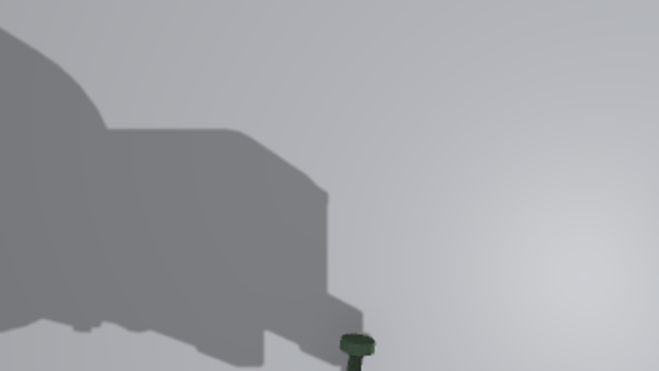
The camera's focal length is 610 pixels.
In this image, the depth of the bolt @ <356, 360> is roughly 203 mm.
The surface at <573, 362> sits 201 mm from the camera.
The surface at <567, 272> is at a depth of 200 mm.
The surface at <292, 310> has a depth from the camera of 212 mm.
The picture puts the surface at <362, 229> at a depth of 208 mm.
